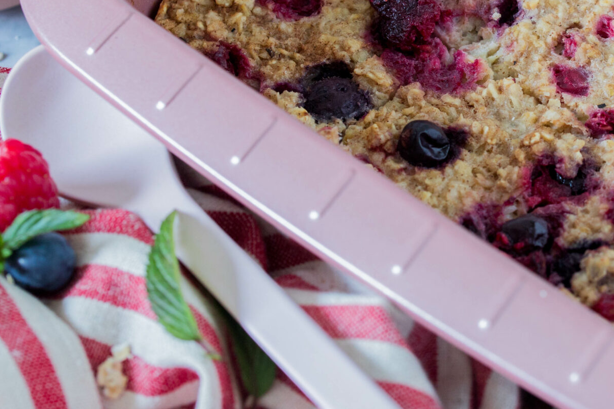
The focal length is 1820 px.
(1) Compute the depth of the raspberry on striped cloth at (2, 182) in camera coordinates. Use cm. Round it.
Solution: 40 cm
